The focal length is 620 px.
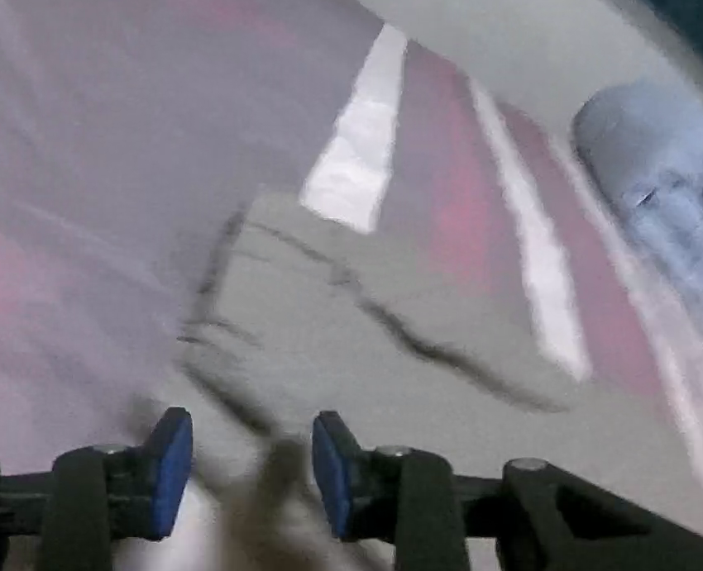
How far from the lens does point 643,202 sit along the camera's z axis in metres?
0.91

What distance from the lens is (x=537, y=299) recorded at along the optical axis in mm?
504

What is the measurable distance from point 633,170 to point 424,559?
1003 mm

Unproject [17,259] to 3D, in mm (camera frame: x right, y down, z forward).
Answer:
(-128, -10, 213)

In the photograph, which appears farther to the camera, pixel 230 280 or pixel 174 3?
pixel 174 3

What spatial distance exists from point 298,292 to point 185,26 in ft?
1.10

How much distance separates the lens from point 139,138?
1.074 ft

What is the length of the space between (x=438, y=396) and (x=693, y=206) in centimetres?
82.8

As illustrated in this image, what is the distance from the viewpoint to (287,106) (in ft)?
1.63

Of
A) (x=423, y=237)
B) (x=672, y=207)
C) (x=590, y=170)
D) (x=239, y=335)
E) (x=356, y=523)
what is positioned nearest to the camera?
(x=356, y=523)

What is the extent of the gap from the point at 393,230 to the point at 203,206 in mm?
163

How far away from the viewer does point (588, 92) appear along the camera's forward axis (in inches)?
65.97

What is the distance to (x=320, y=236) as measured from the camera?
1.072 ft

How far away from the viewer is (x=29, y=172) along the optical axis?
0.25 metres

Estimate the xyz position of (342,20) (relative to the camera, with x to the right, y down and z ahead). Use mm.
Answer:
(-4, -418, 913)

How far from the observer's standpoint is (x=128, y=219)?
272 mm

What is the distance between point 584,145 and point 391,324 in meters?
1.07

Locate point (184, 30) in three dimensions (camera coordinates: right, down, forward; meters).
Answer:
(-0.139, -0.222, 0.487)

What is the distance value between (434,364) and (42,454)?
19.2 centimetres

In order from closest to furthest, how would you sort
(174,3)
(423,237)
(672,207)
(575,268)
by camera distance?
(423,237) → (174,3) → (575,268) → (672,207)

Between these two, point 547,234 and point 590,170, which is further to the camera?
point 590,170

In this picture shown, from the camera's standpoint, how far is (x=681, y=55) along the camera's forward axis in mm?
1618
